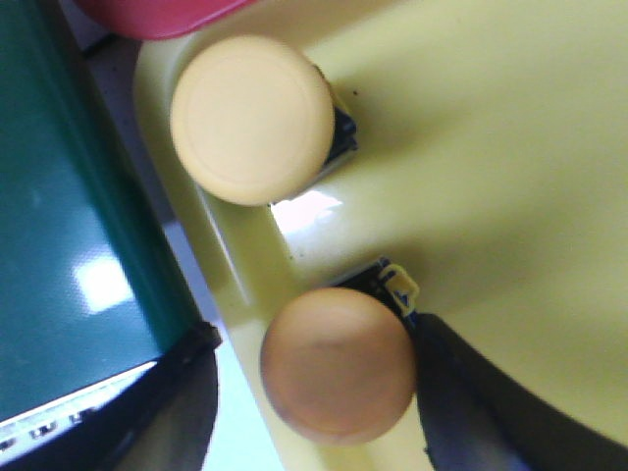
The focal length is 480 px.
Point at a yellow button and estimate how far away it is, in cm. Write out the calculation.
Position in the image: (251, 113)
Opposite edges: (252, 36), (252, 204)
Apparent span = 204 - 36 = 168 px
True span ~ 3.9 cm
Distance from the camera = focal length * true span / apparent span = 480 * 3.9 / 168 = 11.1 cm
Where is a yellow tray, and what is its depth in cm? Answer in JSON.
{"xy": [485, 179], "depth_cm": 18.2}
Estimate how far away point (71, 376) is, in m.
0.131
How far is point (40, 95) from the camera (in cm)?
12.7
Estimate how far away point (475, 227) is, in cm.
18.3
